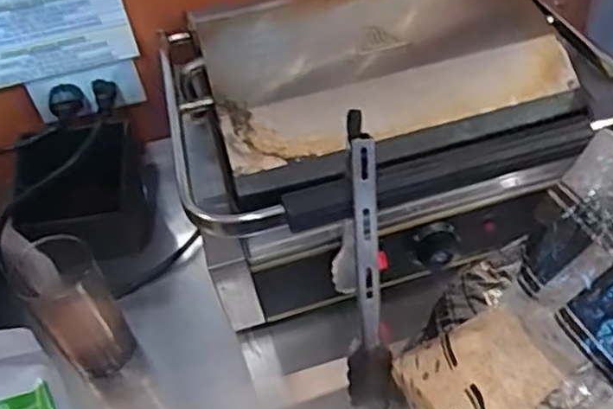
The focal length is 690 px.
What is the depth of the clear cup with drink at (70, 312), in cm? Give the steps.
Edge pixels: (11, 228), (90, 377)
True size ~ 16.0 cm
Apparent size = sqrt((90 - 11)**2 + (377 - 228)**2) = 169 px
Depth = focal length * true size / apparent size = 690 * 16.0 / 169 = 65.3 cm
